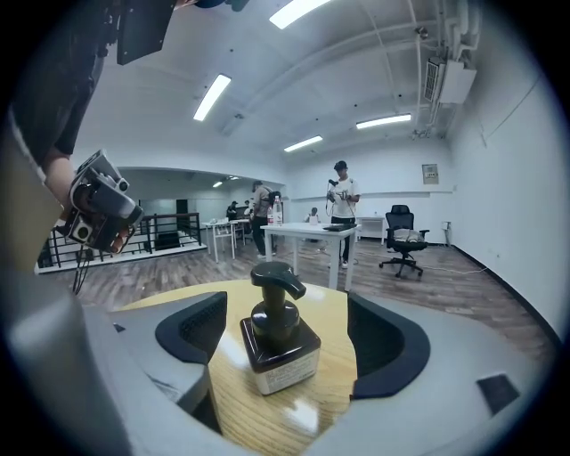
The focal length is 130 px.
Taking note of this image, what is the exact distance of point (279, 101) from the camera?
101.22 inches

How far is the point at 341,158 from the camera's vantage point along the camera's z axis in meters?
4.297

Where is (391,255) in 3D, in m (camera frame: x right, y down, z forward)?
(2.332, 0.608, 2.447)

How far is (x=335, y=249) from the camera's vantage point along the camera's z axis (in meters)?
0.967

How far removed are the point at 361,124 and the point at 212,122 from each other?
13.032 feet

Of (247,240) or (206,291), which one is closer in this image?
(206,291)

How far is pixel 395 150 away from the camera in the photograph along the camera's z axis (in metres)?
3.096

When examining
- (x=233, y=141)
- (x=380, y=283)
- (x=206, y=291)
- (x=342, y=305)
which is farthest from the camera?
(x=233, y=141)

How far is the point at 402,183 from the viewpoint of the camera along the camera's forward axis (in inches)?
124.66

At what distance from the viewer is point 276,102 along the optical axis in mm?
2629

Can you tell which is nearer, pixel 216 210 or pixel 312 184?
pixel 312 184

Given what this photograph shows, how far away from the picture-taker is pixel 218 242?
13.795 ft

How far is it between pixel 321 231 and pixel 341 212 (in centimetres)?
129.6

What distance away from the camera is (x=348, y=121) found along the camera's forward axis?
2802mm

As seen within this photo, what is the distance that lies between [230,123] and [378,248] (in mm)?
5297

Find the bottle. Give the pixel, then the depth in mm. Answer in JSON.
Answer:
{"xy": [280, 342], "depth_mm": 113}

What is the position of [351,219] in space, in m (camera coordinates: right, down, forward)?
(1.099, -0.124, 2.063)

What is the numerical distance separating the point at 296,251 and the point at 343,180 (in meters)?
1.375
